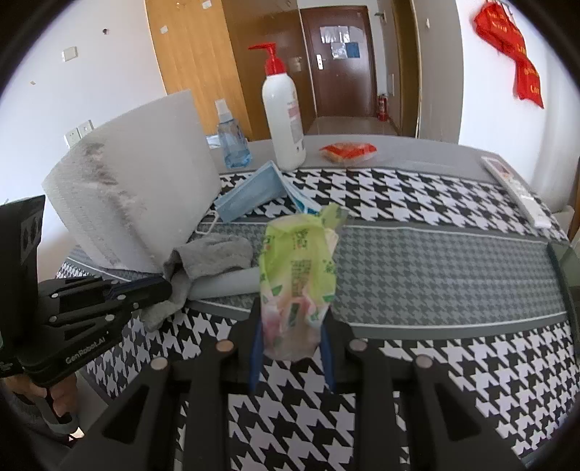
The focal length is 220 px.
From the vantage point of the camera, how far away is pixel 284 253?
10.2 cm

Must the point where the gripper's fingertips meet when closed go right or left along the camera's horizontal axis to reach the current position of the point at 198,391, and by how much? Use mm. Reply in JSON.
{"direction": "left", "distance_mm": 31}

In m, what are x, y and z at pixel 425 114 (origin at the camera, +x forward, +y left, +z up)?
(1.302, -1.085, 1.063)

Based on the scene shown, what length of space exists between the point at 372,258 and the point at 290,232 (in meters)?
0.108

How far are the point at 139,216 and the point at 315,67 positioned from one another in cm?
375.4

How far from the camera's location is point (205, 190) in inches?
10.65

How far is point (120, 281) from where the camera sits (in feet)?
0.708

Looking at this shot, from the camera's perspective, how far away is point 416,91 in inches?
68.04

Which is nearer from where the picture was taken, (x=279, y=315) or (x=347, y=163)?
(x=279, y=315)

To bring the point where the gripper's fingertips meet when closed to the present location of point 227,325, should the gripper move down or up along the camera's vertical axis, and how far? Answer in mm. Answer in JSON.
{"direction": "down", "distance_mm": 25}

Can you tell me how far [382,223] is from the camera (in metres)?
0.212

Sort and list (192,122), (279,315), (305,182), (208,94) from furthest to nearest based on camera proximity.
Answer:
(208,94) → (305,182) → (192,122) → (279,315)

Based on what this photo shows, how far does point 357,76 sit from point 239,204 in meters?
3.667

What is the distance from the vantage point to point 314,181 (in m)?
0.287

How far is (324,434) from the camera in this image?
9.5 cm

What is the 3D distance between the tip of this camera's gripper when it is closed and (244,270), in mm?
69

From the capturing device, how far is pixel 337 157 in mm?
305

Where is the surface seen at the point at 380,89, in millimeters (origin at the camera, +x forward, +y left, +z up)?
(2636, -1419, 2478)

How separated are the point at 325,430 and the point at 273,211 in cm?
22.1

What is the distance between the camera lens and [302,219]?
0.359ft

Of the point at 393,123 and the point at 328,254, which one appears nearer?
the point at 328,254

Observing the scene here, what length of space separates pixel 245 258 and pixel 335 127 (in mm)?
3108

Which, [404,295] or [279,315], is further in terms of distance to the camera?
[404,295]

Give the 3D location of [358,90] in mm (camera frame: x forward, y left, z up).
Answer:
(2764, -1071, 2469)

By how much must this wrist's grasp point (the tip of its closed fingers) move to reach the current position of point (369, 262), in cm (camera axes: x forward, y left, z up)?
(5.2, -6.7, 2.3)

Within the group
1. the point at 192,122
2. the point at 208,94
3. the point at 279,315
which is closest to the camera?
the point at 279,315

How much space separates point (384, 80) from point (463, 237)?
3.695 m
